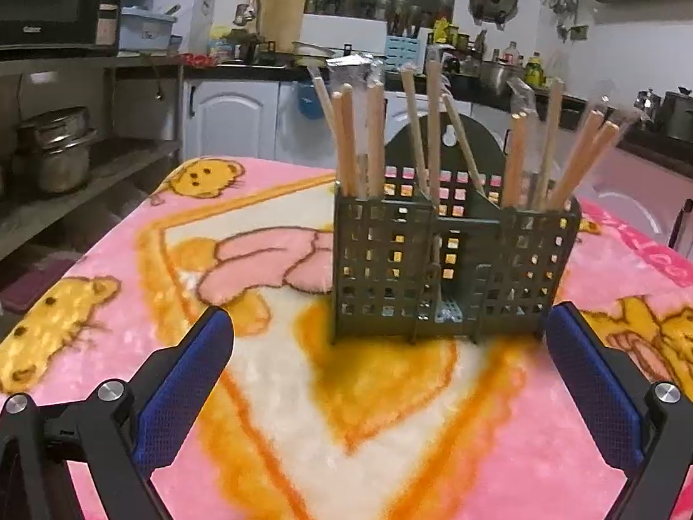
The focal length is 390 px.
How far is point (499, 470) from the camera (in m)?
0.17
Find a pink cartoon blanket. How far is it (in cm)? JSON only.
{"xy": [438, 477], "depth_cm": 16.7}
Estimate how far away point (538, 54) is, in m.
1.97
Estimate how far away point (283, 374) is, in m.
0.23
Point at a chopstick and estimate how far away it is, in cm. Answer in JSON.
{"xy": [414, 135], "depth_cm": 29.4}
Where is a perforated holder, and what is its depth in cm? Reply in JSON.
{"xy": [494, 276], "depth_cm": 27.0}
